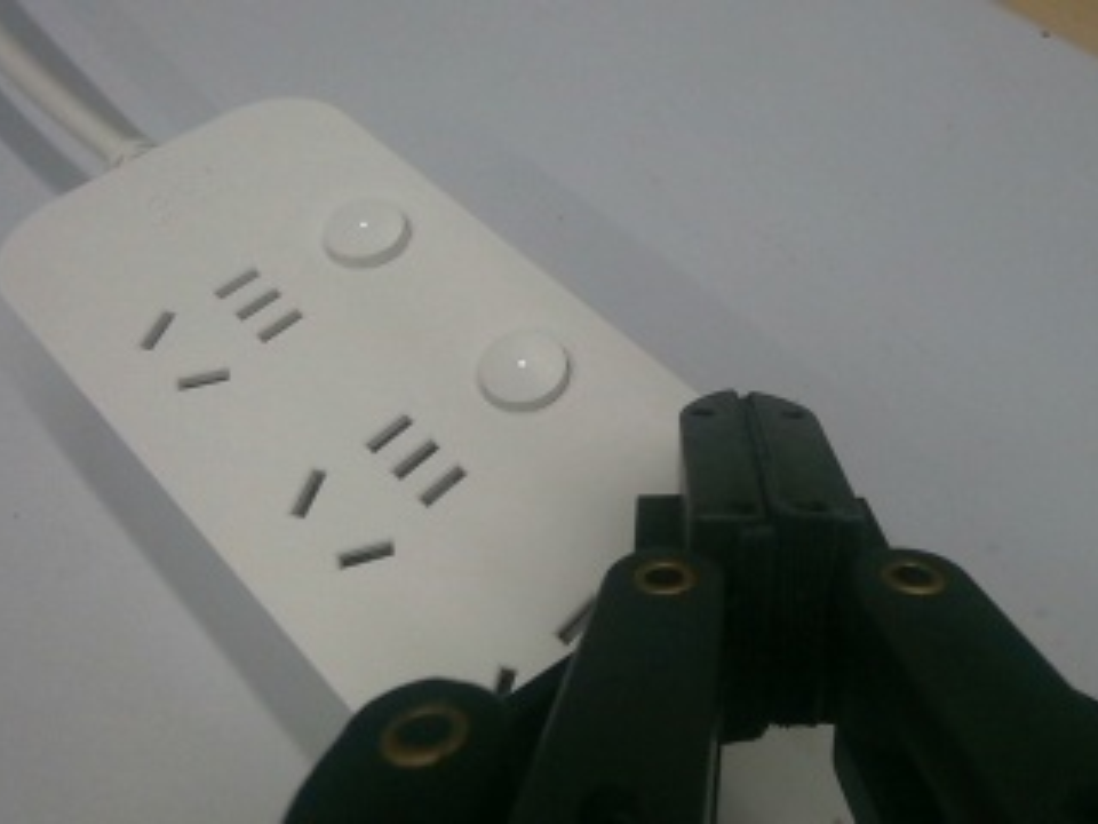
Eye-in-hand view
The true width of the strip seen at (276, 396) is 6 cm.
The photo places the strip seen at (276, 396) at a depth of 11 cm.
